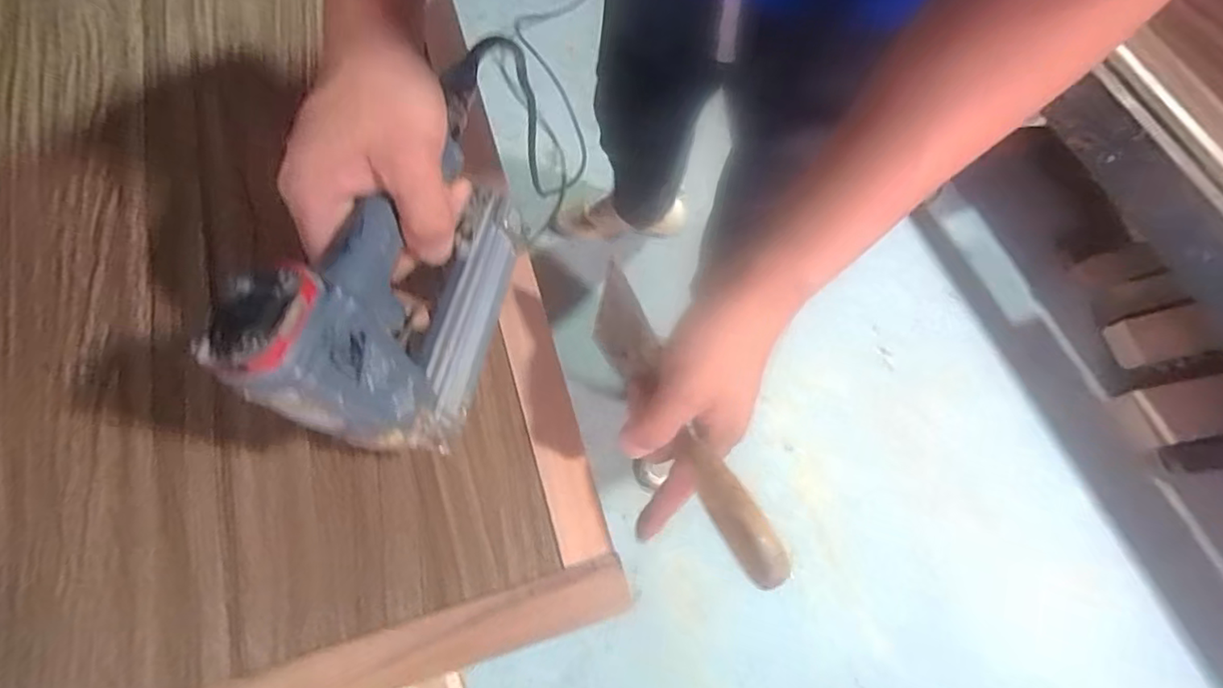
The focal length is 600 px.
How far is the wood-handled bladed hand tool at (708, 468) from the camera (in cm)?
36.4
